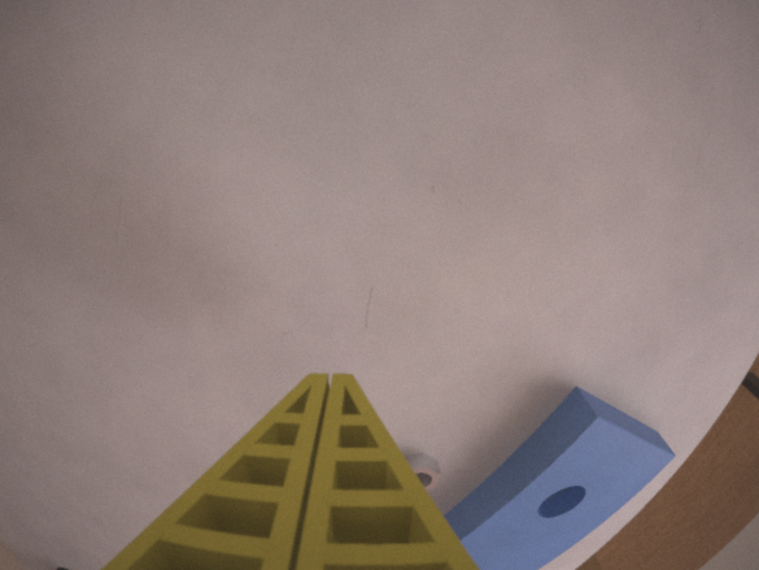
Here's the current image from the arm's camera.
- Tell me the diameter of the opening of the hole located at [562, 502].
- 2.4 cm
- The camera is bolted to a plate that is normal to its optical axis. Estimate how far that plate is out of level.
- 23°
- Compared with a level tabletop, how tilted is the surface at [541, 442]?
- 90°
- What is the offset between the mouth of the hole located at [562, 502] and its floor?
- 1.0 cm
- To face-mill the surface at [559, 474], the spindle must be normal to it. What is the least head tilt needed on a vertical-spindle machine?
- 0°
